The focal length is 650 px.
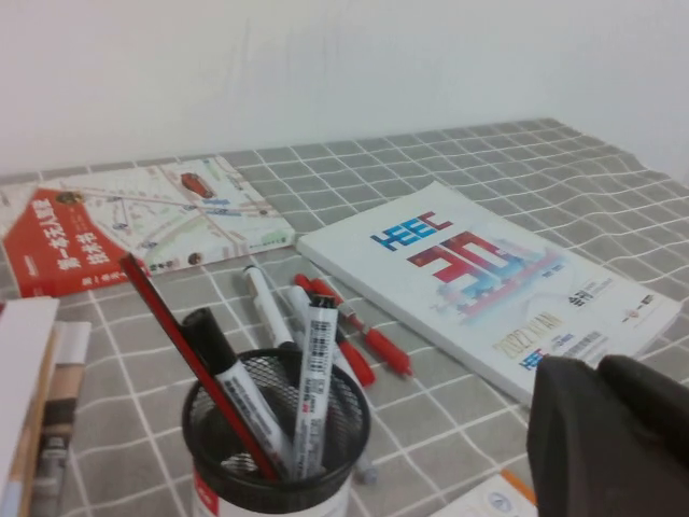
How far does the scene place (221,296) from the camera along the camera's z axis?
548 millimetres

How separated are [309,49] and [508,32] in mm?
309

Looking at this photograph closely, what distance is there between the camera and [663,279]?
649 mm

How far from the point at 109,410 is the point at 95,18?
0.413 m

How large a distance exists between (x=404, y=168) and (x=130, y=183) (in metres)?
0.330

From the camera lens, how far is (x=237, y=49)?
2.412 feet

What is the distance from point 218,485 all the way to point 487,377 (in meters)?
0.263

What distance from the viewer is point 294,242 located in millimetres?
630

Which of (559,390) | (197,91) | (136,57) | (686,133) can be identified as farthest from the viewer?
(686,133)

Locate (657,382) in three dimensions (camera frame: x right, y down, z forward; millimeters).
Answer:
(48, 17, 99)

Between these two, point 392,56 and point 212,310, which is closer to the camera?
point 212,310

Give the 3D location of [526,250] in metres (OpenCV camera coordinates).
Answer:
(0.188, -0.017, 0.649)

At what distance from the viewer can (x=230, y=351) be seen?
32.6cm

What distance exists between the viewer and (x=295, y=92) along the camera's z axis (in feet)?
2.625

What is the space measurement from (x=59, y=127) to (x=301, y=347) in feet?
1.258

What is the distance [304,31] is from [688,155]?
90.6 cm

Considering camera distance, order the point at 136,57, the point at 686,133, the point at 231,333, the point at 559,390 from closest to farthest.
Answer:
1. the point at 559,390
2. the point at 231,333
3. the point at 136,57
4. the point at 686,133

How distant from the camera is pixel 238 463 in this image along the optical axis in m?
0.349

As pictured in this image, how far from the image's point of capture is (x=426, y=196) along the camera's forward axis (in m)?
0.726

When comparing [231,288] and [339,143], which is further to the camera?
[339,143]

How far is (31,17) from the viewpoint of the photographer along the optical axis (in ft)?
2.038

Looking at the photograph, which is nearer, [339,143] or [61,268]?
[61,268]

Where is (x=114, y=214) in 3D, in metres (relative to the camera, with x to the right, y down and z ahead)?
(-0.207, -0.049, 0.607)
